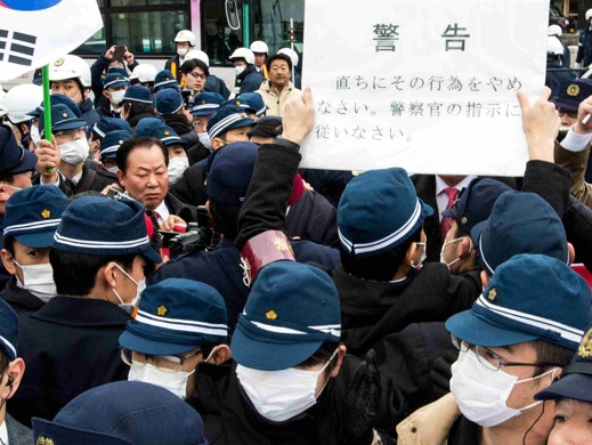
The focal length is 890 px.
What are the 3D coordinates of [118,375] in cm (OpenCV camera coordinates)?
(-66, 57, 341)

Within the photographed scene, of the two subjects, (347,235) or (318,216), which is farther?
(318,216)

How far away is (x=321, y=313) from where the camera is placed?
8.99 feet

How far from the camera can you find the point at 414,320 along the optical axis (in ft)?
10.6

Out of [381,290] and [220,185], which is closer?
[381,290]

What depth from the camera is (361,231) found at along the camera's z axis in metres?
3.23

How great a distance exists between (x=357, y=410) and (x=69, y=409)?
1.03 metres

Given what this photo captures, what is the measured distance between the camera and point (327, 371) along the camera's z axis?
2.78m

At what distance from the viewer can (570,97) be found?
6108 mm

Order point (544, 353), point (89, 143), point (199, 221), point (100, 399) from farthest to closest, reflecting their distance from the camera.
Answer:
point (89, 143) → point (199, 221) → point (544, 353) → point (100, 399)

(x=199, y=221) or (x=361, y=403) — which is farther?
(x=199, y=221)

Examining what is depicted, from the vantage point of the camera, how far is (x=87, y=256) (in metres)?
3.55

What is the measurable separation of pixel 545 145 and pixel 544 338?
4.67 feet

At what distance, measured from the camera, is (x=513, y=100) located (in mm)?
3792

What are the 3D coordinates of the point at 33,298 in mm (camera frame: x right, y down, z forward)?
(-1100, 320, 3891)

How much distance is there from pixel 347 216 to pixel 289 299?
24.0 inches

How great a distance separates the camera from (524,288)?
2.47m

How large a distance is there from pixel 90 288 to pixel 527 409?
6.08 ft

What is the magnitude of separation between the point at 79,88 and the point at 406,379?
27.0 ft

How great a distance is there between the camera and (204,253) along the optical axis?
416 cm

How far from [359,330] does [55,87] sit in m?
7.88

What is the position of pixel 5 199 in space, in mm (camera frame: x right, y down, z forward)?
(-1640, -133, 5245)

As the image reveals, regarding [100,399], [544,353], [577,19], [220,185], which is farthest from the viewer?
[577,19]
